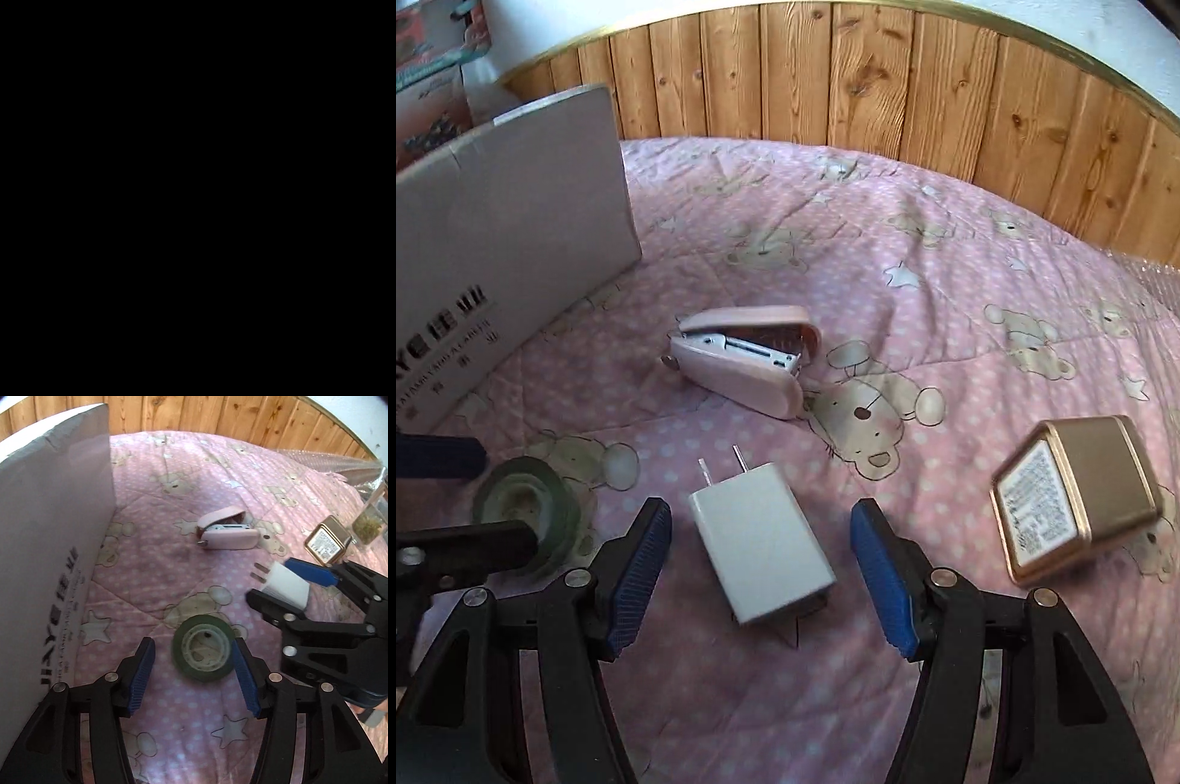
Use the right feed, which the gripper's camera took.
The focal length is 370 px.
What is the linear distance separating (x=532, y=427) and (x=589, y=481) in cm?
4.5

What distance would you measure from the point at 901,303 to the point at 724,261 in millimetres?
107

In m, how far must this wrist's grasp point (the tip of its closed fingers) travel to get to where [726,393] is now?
0.049

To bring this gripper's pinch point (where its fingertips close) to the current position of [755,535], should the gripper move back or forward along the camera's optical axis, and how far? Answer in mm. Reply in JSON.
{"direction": "back", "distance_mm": 29}

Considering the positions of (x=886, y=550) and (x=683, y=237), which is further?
(x=683, y=237)

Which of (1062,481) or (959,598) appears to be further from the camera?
(1062,481)

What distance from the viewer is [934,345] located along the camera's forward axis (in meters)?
0.175

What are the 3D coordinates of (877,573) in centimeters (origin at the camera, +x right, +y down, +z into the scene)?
(2.4, 4.8, 8.8)

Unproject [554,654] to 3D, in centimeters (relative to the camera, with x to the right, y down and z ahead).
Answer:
(-4.1, 4.7, 4.4)

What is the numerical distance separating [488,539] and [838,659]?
11.3cm

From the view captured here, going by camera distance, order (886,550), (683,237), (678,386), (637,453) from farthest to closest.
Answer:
(683,237) > (678,386) > (637,453) > (886,550)

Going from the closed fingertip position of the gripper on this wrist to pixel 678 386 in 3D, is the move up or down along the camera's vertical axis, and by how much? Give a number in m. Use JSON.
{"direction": "up", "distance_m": 0.045}

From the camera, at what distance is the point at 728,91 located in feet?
1.213

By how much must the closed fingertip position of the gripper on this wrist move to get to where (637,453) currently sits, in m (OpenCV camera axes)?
(-0.049, -0.019, 0.006)

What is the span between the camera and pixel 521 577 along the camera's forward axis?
9.6 centimetres

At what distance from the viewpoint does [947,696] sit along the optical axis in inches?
1.64

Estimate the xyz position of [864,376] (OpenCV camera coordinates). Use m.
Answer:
(0.033, -0.007, 0.160)

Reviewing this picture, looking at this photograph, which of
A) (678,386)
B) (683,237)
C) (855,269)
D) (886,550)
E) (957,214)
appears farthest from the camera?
(957,214)

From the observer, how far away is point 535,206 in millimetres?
134

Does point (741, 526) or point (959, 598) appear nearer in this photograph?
point (959, 598)

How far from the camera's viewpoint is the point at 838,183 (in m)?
0.306

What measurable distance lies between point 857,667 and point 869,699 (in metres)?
0.012

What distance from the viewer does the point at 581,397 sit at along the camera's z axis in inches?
5.84

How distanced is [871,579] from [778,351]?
0.088m

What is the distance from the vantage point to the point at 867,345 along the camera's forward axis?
172mm

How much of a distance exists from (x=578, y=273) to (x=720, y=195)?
15.5 centimetres

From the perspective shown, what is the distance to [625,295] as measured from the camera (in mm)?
194
